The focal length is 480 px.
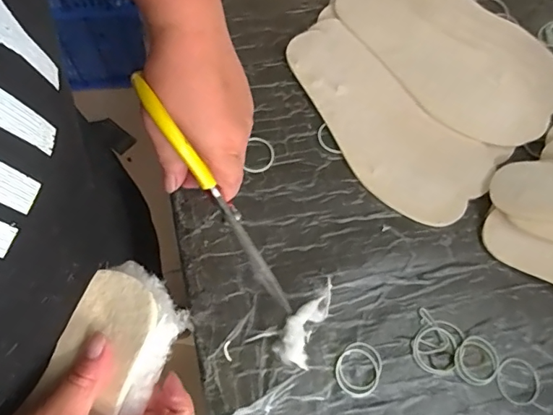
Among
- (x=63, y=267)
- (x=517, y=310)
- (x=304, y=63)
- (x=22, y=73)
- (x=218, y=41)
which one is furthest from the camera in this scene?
(x=304, y=63)

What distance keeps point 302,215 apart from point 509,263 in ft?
0.72

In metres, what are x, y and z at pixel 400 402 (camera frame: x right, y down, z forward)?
(0.115, 0.179, 0.442)

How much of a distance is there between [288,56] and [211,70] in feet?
0.88

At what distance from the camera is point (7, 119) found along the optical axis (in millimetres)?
196

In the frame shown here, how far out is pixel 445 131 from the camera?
1.763 feet

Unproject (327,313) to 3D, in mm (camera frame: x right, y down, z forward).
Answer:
(50, 102, 465)

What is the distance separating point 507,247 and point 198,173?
346mm

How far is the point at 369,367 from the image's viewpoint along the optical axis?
1.482 feet

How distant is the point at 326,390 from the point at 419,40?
1.313ft

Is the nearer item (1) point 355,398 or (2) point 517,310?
(1) point 355,398

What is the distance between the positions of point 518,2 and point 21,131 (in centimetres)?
64.7

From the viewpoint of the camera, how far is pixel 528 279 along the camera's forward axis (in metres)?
0.49

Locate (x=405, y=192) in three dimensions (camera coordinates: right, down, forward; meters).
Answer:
(0.138, -0.016, 0.516)

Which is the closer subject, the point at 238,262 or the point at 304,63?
the point at 238,262

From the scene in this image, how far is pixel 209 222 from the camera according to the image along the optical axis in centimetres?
48.8

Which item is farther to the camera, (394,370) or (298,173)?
(298,173)

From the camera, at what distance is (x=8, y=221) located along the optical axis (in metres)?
0.20

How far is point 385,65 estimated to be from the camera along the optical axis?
0.56 m

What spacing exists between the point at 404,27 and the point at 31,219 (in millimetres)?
489

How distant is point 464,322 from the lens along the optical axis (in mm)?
473

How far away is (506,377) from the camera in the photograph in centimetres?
45.6

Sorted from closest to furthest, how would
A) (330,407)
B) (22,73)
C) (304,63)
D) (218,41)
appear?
(22,73) < (218,41) < (330,407) < (304,63)
